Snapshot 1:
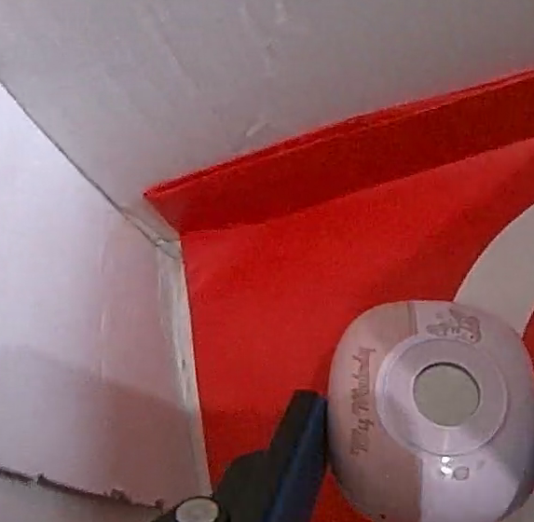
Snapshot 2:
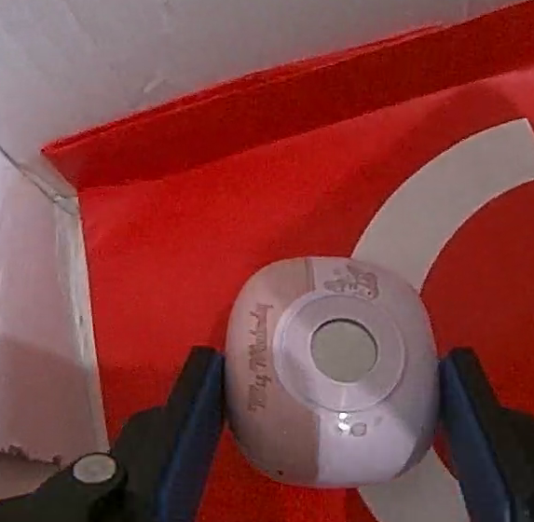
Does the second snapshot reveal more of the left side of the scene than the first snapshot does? no
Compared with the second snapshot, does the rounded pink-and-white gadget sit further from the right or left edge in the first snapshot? left
